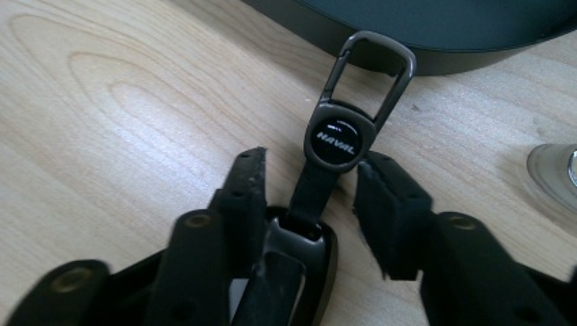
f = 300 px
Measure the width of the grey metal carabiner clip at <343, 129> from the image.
2 centimeters.

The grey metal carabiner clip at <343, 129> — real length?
4 centimeters.

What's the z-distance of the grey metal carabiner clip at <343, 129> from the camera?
9 centimeters.

